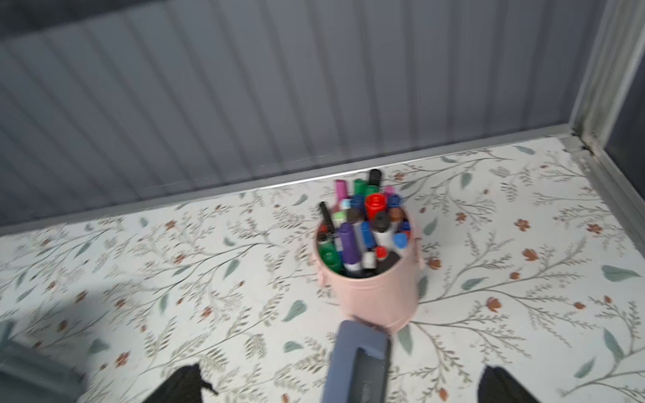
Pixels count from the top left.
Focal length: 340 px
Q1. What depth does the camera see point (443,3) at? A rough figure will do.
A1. About 41cm

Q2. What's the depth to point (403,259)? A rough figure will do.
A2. About 29cm

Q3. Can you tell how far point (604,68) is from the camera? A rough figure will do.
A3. About 43cm

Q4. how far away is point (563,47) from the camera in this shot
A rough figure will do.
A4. About 44cm

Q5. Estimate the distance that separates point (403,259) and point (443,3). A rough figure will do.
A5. About 31cm

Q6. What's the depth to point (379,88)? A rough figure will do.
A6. About 49cm

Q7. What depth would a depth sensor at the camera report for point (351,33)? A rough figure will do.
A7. About 44cm

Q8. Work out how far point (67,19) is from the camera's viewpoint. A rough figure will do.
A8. About 43cm

